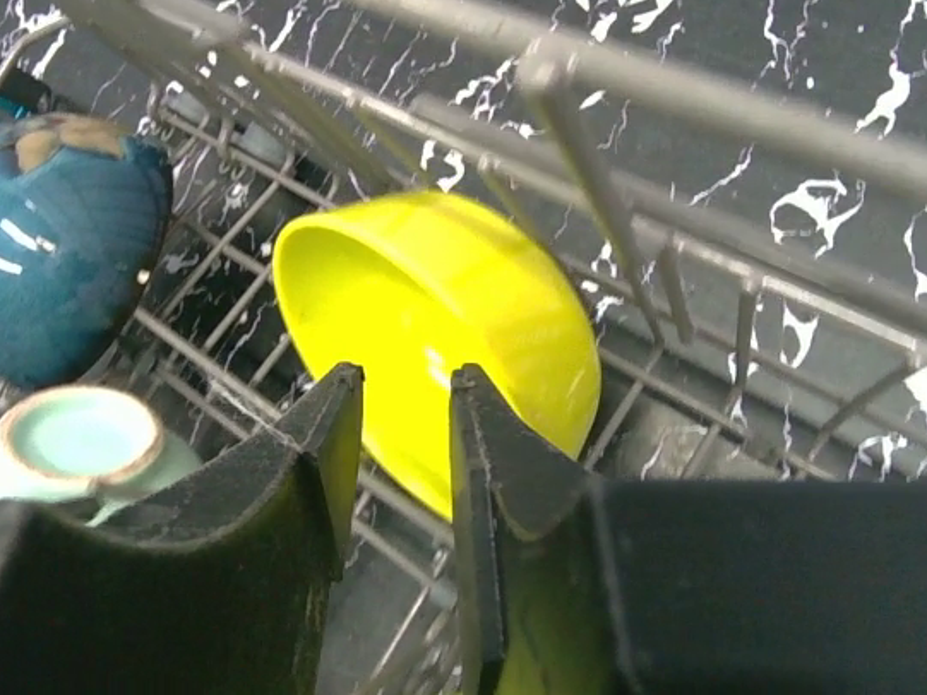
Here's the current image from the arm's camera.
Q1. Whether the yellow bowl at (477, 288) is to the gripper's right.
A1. Yes.

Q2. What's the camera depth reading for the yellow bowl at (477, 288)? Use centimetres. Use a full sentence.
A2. The yellow bowl at (477, 288) sits 18.0 cm from the camera.

